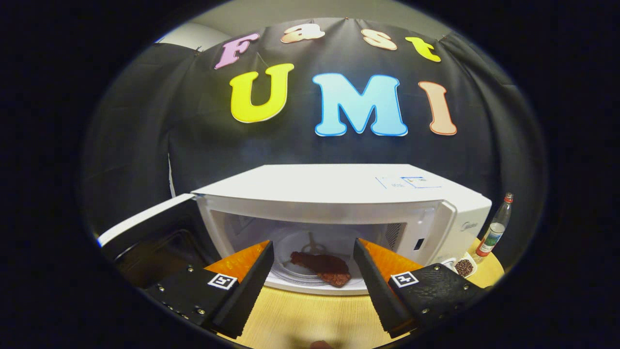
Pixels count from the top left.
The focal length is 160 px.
Does the food at (x=322, y=266) lie beyond 0.4 m of the camera? -> No
Give me the direct distance from the food at (x=322, y=266) to pixel (x=219, y=128). -> 0.709 m
For this image, determine the depth of pixel (x=435, y=109). -> 0.443 m
Tell me: pixel (x=436, y=242) or pixel (x=321, y=125), which is nearer the camera? -> Pixel (x=436, y=242)
Going by depth from the camera, is pixel (x=384, y=143) the nearer one relative to pixel (x=403, y=267)? -> No
What's farther from the viewpoint: pixel (x=219, y=128) or pixel (x=309, y=189)? -> Pixel (x=219, y=128)
